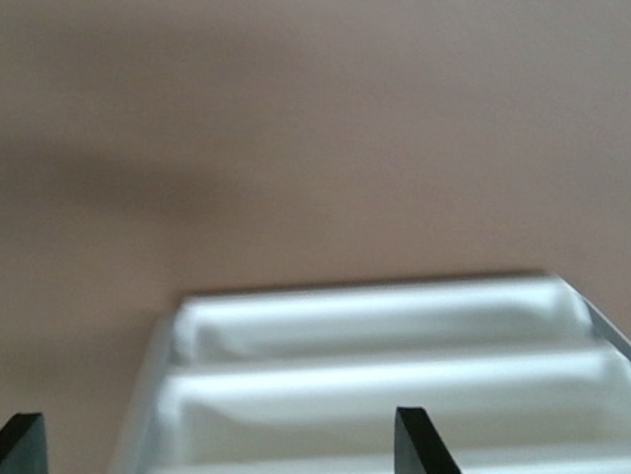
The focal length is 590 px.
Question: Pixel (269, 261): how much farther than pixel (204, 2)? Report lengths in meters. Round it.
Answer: 0.07

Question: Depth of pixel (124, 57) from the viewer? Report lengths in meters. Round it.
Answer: 0.33

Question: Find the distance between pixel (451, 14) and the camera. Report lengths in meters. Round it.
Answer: 0.34

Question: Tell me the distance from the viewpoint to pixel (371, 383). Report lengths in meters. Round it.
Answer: 0.34

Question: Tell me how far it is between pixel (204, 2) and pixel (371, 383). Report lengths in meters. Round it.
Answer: 0.24

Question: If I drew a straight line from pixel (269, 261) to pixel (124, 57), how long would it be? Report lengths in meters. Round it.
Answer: 0.16

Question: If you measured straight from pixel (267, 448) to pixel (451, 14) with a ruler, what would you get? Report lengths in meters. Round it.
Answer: 0.27

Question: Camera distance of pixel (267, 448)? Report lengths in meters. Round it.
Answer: 0.34

